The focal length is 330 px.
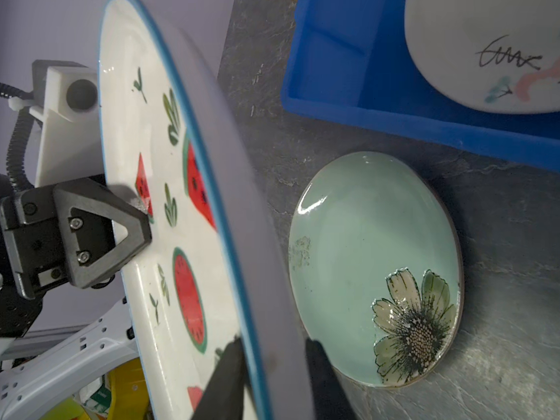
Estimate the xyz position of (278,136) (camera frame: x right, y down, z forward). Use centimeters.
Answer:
(-0.2, -10.1, 47.2)

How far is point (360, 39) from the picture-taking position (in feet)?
1.07

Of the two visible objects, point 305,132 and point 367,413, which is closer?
point 367,413

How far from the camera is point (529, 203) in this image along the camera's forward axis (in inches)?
9.32

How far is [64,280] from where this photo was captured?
9.27 inches

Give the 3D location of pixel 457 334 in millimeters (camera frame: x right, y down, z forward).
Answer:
(138, 89, 275)

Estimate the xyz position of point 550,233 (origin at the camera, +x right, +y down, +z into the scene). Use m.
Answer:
(0.179, 0.013, 0.228)

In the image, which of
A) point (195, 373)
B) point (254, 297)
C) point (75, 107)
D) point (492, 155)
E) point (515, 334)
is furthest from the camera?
point (515, 334)

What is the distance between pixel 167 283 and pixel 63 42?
0.56m

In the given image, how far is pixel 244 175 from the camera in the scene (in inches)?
2.99

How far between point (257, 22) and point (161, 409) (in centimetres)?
52.0

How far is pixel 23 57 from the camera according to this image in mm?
521

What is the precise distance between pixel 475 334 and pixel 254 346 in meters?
0.26

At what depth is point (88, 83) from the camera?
0.724 feet

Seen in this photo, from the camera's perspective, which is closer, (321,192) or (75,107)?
(75,107)

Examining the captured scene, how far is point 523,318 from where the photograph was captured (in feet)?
0.79

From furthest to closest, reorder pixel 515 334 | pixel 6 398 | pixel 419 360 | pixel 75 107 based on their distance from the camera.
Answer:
1. pixel 6 398
2. pixel 419 360
3. pixel 515 334
4. pixel 75 107

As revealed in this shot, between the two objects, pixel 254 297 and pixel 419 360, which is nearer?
pixel 254 297

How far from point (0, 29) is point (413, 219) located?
2.150ft

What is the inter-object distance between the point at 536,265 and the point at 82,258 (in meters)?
0.30

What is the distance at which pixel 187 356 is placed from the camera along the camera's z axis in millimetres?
193

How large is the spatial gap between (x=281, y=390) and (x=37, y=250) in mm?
221

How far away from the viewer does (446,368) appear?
0.924 feet
